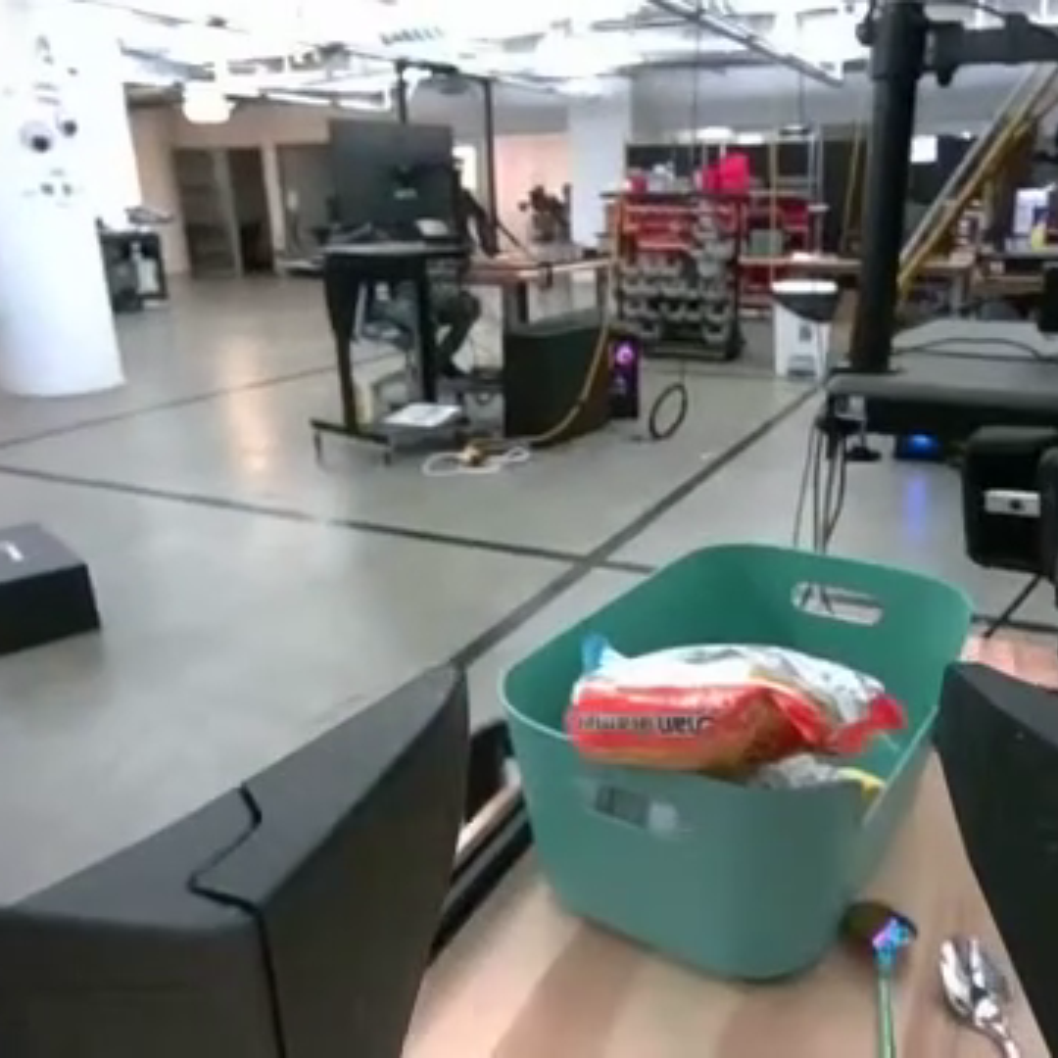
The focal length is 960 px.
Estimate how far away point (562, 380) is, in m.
4.587
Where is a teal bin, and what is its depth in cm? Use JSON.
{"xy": [715, 868], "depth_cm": 40.7}
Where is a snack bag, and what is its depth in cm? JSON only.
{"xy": [715, 709], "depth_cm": 36.4}
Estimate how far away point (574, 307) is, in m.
5.577
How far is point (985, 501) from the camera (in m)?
0.420
